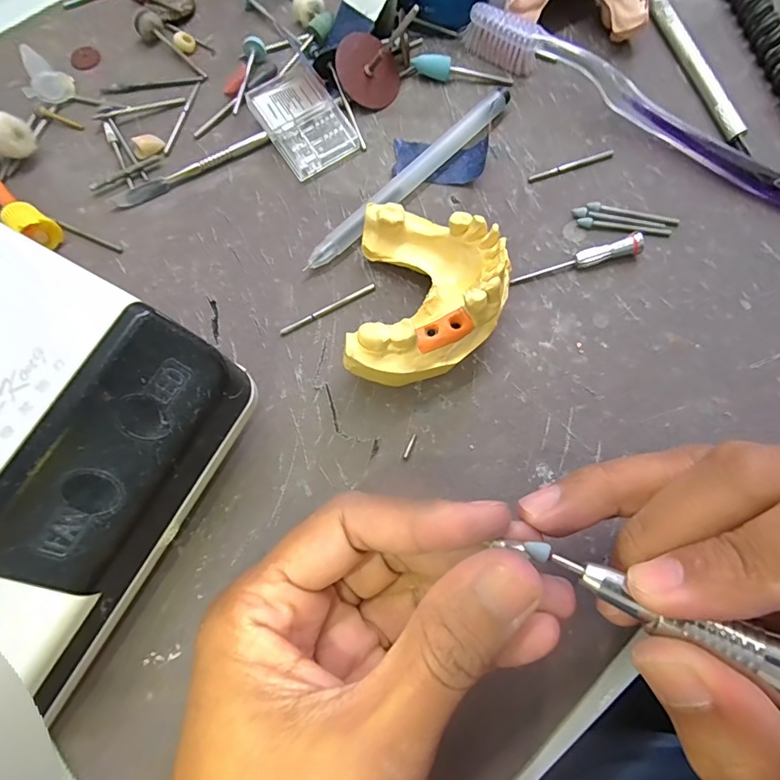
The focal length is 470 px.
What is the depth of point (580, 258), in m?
0.20
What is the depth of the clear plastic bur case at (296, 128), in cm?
21.5
